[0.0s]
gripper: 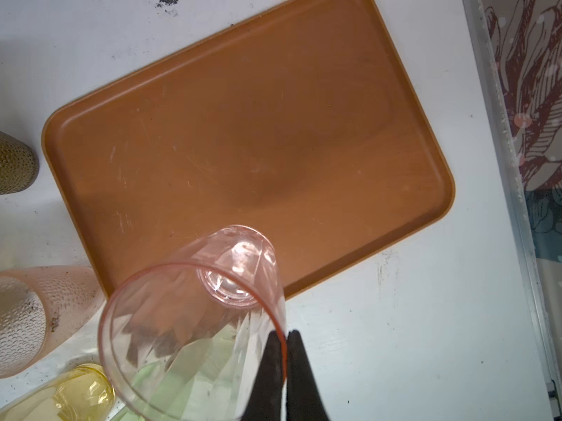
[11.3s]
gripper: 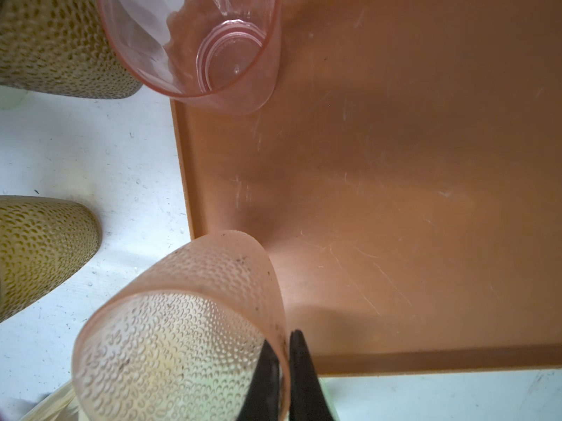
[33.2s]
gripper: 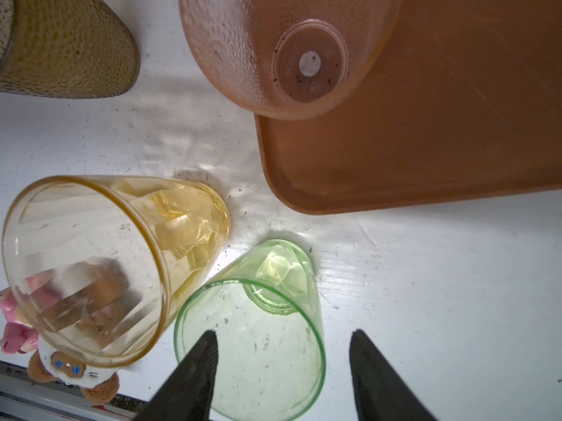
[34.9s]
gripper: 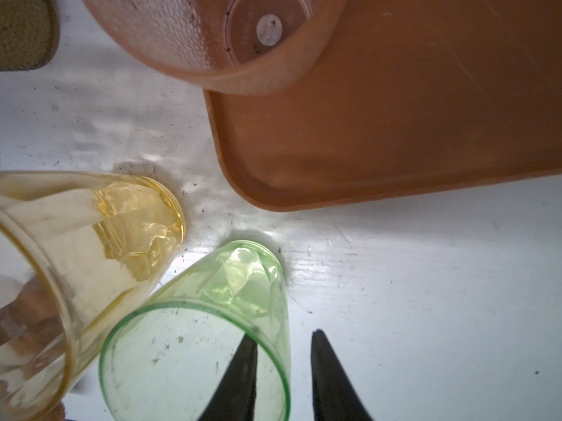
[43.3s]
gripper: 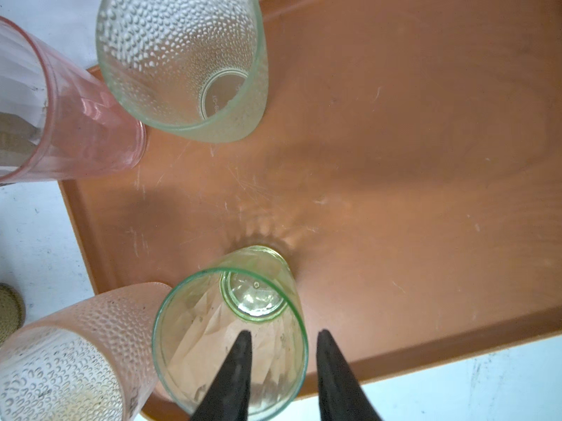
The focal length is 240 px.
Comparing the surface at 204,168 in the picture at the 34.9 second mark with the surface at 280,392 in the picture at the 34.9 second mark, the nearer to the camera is the surface at 280,392 in the picture at the 34.9 second mark.
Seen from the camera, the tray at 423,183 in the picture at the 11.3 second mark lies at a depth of 16.9 cm.
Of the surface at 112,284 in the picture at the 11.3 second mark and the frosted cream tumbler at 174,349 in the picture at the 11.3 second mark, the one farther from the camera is the surface at 112,284 in the picture at the 11.3 second mark.
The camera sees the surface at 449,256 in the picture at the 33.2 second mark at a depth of 15.7 cm.
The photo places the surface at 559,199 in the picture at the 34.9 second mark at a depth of 12.7 cm.
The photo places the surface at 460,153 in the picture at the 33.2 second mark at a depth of 14.0 cm.
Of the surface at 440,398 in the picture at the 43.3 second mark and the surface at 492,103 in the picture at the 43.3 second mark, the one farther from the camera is the surface at 440,398 in the picture at the 43.3 second mark.
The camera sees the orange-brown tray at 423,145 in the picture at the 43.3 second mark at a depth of 16.7 cm.
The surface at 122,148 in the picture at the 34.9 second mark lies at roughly 15.0 cm from the camera.
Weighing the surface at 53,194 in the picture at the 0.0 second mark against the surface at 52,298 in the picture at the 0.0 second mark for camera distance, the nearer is the surface at 52,298 in the picture at the 0.0 second mark.
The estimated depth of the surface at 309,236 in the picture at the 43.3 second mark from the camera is 18.1 cm.
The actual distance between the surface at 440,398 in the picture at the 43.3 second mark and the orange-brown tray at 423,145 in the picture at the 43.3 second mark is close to 18.5 cm.
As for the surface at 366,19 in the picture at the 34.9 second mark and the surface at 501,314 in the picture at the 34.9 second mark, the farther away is the surface at 501,314 in the picture at the 34.9 second mark.
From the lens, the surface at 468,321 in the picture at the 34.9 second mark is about 15.1 cm away.
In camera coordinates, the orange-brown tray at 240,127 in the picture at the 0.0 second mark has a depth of 25.8 cm.
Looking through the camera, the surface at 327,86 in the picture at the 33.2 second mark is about 14.3 cm away.
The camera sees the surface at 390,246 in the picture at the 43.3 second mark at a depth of 17.6 cm.
